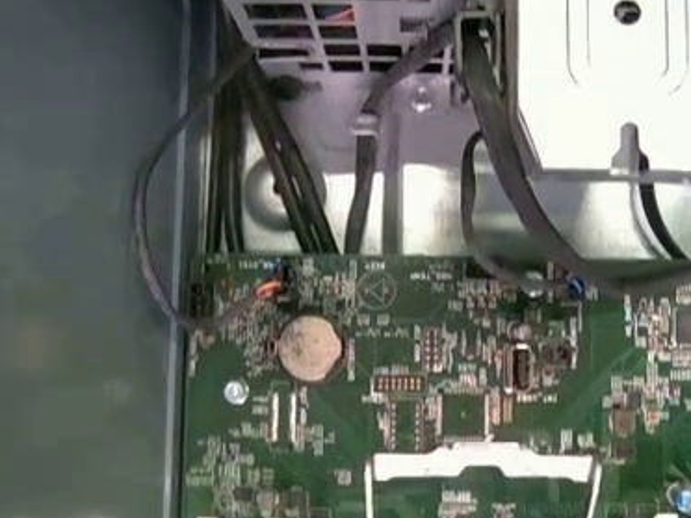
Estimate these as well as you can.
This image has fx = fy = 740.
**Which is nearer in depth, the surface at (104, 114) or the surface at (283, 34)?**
The surface at (104, 114).

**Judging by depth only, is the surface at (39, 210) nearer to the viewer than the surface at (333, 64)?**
Yes

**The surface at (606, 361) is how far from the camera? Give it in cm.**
I'd say 22.8 centimetres.

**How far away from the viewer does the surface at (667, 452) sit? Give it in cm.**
Roughly 22.3 centimetres from the viewpoint.

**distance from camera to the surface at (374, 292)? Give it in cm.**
Around 23.8 centimetres.

